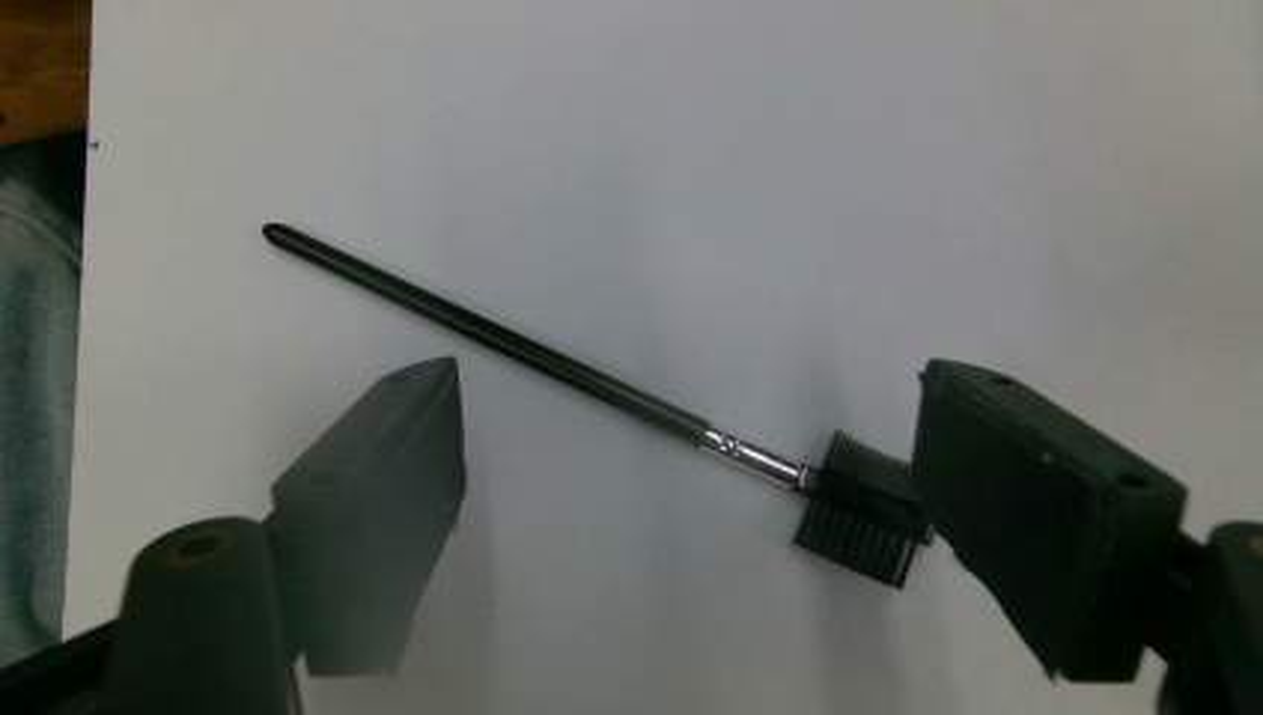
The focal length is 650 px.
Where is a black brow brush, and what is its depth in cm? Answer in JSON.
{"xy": [865, 525], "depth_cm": 13.1}
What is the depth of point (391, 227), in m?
0.154
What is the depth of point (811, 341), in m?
0.139
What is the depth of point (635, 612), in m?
0.137
